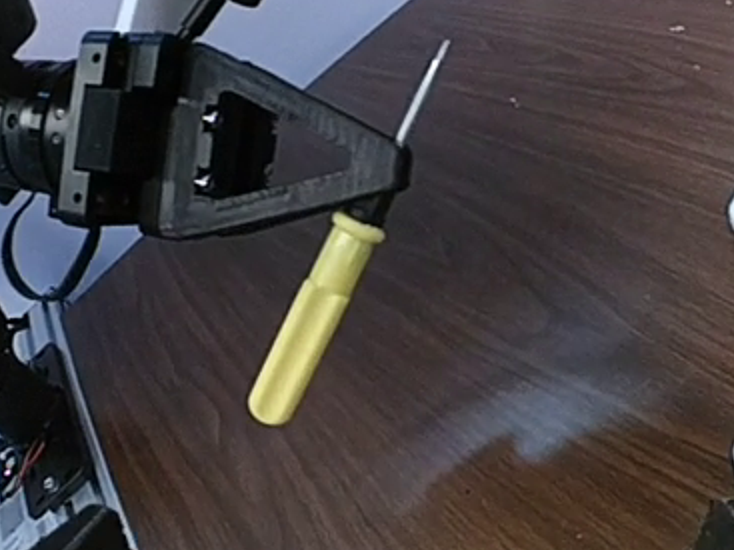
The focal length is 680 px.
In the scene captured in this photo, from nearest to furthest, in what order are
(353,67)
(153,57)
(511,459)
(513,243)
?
(153,57)
(511,459)
(513,243)
(353,67)

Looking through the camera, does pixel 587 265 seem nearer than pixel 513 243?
Yes

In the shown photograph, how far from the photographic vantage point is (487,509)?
303mm

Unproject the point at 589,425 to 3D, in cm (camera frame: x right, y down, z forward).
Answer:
(10.3, 7.2, 30.4)

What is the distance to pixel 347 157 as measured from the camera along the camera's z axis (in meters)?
0.218

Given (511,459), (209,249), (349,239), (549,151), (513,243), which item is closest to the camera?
(349,239)

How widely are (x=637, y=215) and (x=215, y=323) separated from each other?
1.027 ft

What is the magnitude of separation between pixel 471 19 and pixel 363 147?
0.470 meters

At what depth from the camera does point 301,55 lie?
745mm

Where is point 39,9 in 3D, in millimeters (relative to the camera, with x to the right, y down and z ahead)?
(-327, -251, 577)

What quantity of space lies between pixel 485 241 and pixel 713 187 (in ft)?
0.471

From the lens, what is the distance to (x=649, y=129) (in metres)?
0.404

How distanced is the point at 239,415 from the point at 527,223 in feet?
0.723

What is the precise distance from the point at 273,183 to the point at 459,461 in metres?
0.172

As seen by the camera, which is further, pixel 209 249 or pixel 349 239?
pixel 209 249

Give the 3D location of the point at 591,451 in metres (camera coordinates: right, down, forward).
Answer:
(0.101, 0.083, 0.295)

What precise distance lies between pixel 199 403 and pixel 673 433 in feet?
1.021

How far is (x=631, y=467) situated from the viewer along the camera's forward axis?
0.279 meters

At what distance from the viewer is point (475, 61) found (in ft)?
1.848

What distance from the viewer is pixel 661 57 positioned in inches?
17.38

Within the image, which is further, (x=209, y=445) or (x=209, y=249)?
(x=209, y=249)

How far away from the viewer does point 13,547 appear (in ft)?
1.474

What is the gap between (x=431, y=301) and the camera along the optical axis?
41.0 centimetres
